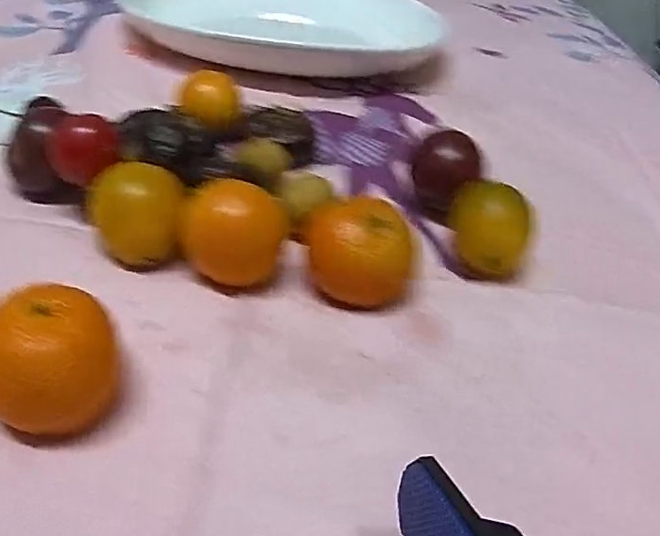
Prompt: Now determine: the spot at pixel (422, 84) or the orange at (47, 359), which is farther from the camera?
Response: Looks like the spot at pixel (422, 84).

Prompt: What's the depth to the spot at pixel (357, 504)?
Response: Roughly 15.0 centimetres.

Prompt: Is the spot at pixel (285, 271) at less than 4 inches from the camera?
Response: No

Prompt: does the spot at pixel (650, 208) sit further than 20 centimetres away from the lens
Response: Yes

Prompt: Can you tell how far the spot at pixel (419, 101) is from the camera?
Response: Around 37.0 centimetres.

